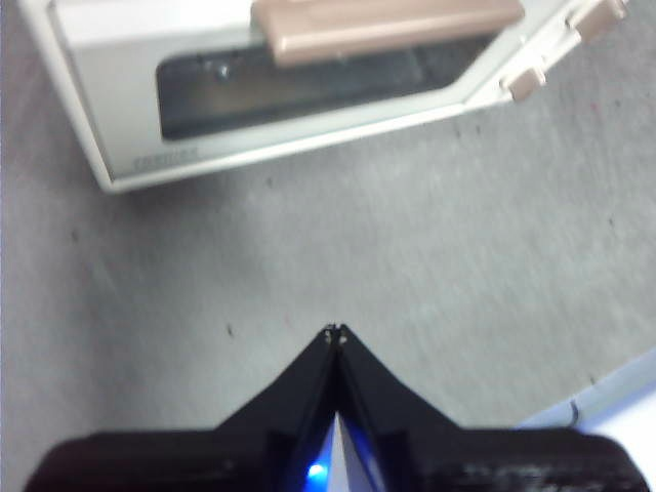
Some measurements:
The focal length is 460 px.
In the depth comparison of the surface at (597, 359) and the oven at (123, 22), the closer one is the oven at (123, 22).
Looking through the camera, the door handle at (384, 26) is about 208 millimetres away.
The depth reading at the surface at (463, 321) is 398 millimetres.
